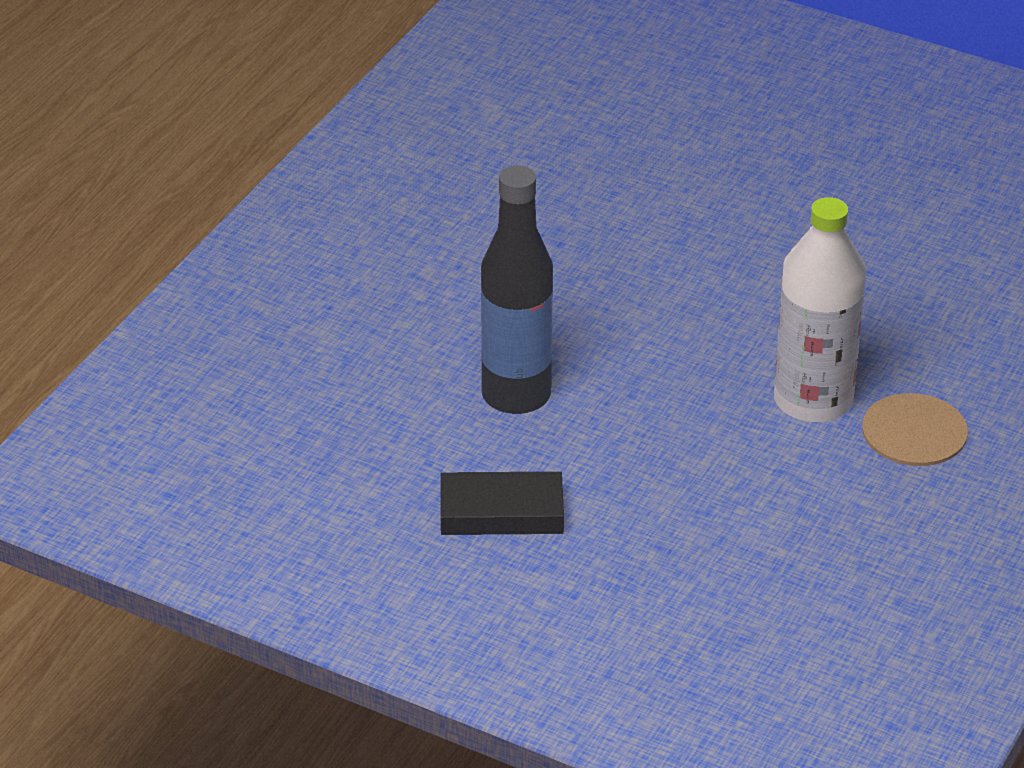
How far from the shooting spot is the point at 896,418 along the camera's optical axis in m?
2.712

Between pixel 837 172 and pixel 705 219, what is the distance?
5.76 inches

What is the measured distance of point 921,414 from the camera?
8.911 ft

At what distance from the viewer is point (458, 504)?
8.541ft

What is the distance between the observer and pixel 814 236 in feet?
8.585

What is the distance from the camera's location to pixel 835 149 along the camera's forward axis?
9.877ft

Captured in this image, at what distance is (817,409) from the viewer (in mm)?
2705

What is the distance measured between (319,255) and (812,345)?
1.605 feet

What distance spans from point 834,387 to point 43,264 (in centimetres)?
144.6

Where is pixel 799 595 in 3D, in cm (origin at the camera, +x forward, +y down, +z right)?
(255.4, 17.0, 23.1)

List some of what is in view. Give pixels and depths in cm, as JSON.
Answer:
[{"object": "bottle", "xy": [516, 302], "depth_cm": 264.1}, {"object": "box", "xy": [501, 503], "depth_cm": 260.4}]

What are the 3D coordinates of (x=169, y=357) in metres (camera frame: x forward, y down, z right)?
(2.776, -0.023, -0.299)

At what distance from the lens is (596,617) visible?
2535 millimetres

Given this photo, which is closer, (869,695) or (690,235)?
(869,695)

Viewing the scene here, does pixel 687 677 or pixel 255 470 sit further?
pixel 255 470

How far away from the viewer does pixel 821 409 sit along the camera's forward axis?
8.874 ft

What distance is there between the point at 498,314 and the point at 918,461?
1.226 ft

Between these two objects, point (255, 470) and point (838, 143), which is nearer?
point (255, 470)
